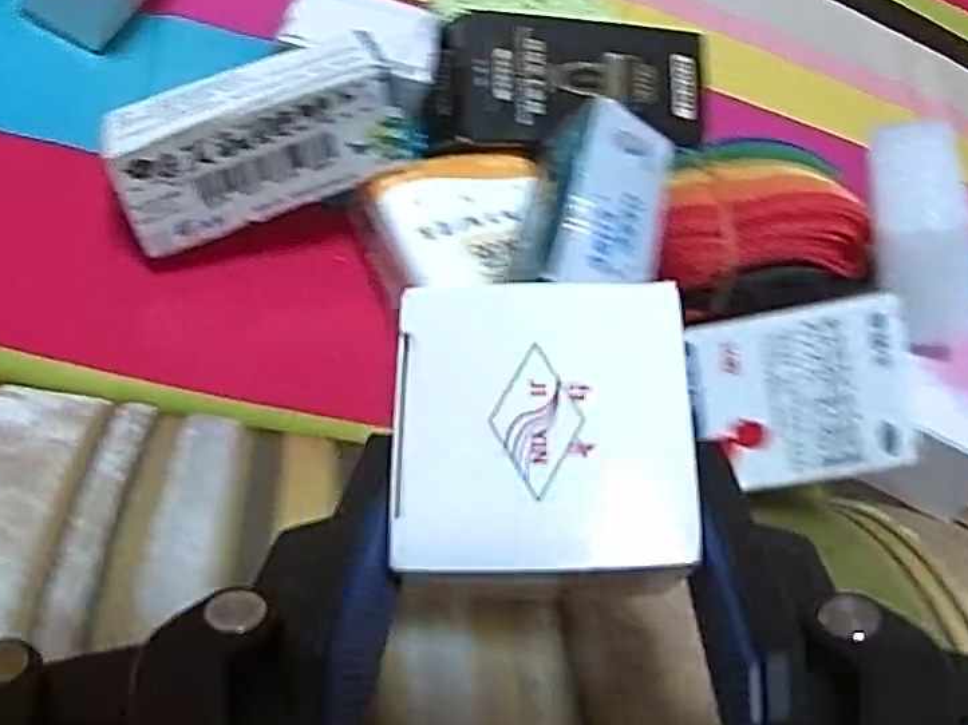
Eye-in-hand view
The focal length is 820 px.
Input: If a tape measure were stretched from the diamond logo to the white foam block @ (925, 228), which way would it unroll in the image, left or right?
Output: right
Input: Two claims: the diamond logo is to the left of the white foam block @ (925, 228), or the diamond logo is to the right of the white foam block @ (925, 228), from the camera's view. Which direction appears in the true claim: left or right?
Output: left
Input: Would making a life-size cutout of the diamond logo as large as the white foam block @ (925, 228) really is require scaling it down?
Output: no
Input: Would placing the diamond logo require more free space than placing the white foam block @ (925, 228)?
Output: no
